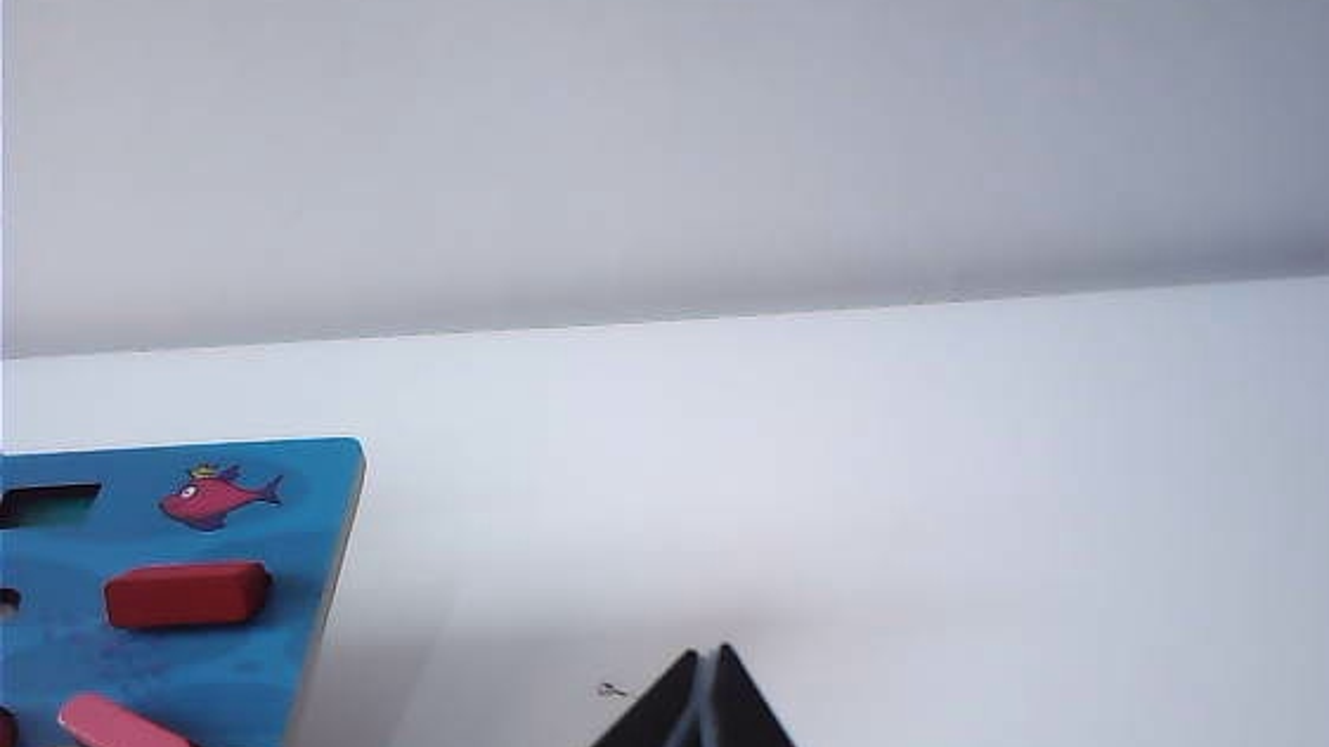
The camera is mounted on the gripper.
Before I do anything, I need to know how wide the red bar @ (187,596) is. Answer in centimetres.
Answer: 1.5 cm
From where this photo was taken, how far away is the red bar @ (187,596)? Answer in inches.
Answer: 9.8 in
